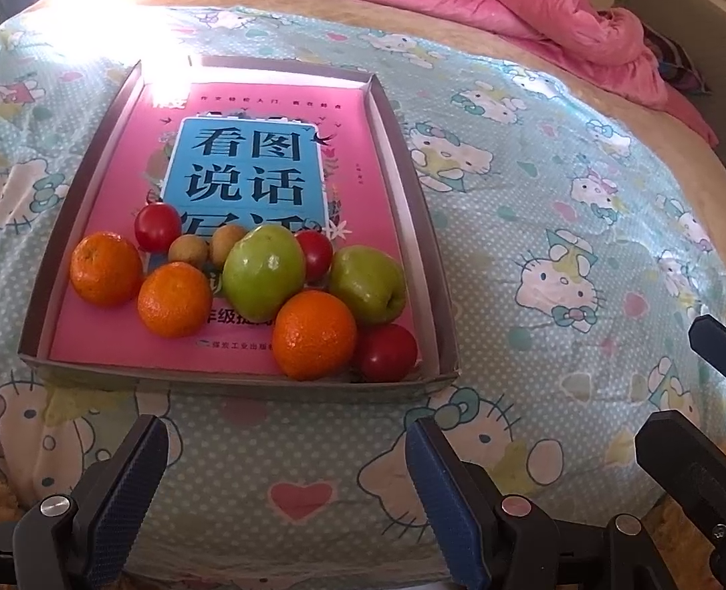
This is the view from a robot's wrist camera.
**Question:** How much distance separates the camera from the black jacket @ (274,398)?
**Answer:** not visible

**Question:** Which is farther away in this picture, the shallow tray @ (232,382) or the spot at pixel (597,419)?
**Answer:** the spot at pixel (597,419)

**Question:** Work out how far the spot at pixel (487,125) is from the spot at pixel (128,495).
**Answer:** 19.0 inches

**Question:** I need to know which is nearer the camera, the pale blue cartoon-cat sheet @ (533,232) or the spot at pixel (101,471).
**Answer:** the spot at pixel (101,471)

